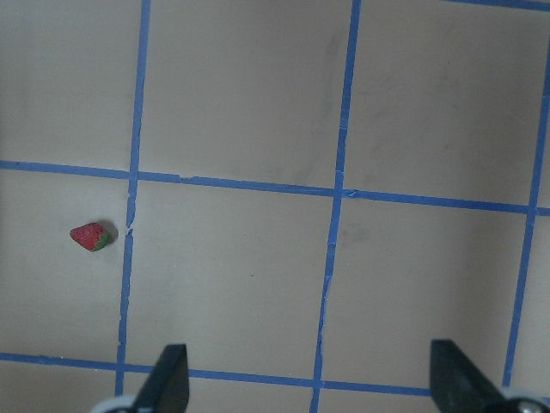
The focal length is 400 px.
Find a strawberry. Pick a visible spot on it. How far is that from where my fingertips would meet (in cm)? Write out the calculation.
Where the fingertips would meet: at (306, 351), depth: about 16.0 cm
Strawberry: at (90, 236), depth: about 44.9 cm
Ahead = object depth - fingertip depth = 44.9 - 16.0 = 28.9 cm
Right of the fingertips: about -22.1 cm
Down from the fingertips: about -2.6 cm
Straight-line distance = sqrt(ahead^2 + right^2 + down^2) = sqrt(28.9^2 + (-22.1)^2 + (-2.6)^2) = 36.5 cm
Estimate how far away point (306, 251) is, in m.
0.480
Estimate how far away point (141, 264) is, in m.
0.480
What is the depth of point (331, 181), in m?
0.473
